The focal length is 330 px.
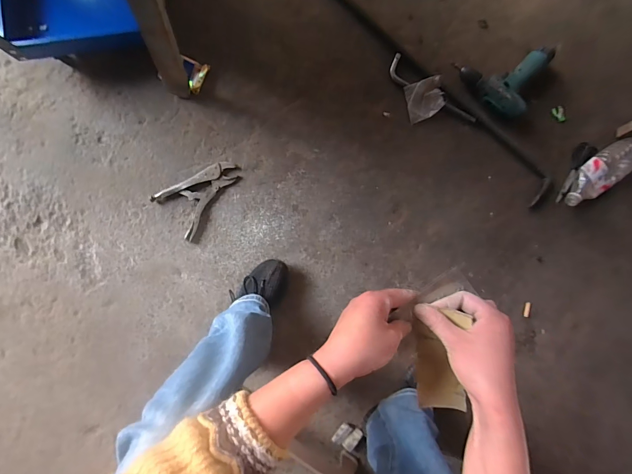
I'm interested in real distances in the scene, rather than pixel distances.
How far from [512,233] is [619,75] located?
426 millimetres

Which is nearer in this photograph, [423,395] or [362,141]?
[423,395]

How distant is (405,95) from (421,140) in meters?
0.116

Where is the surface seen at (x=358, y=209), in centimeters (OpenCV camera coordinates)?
(10.5, -6.8, 82.1)

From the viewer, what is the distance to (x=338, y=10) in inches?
31.65

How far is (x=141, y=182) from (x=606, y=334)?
1.199 metres

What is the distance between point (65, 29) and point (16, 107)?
22.5 centimetres

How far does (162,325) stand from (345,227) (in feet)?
1.661

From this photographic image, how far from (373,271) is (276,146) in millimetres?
389

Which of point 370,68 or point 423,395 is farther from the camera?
point 370,68

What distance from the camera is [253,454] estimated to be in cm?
27.7

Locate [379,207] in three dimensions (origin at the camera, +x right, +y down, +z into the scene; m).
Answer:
(0.155, -0.071, 0.817)

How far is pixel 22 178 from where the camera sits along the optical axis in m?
0.806

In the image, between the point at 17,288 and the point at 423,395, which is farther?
the point at 17,288

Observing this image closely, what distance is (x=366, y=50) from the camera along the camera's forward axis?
0.798m

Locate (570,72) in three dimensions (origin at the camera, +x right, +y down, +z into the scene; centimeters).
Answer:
(59.3, -38.3, 77.9)

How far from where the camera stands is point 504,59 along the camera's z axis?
80.1 cm

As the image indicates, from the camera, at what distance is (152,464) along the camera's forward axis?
0.271 m

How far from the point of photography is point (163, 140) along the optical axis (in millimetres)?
811

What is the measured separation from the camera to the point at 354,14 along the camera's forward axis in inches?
31.74

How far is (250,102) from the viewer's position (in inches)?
32.41
